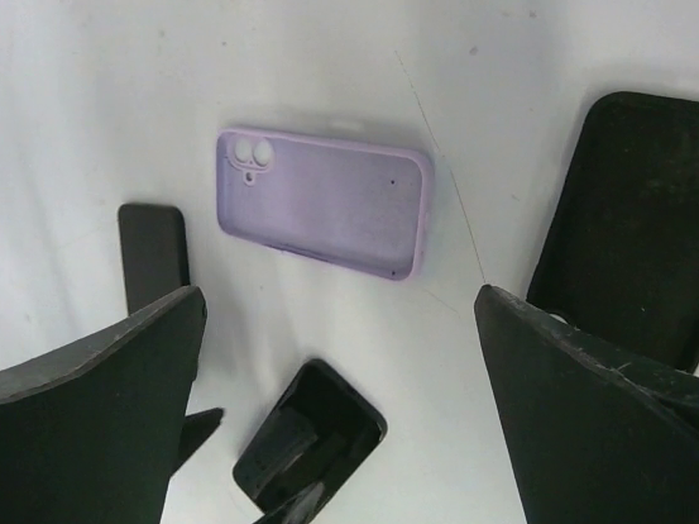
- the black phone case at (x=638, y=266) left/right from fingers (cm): right 14
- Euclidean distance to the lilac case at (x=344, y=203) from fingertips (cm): 16
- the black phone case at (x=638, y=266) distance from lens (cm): 22
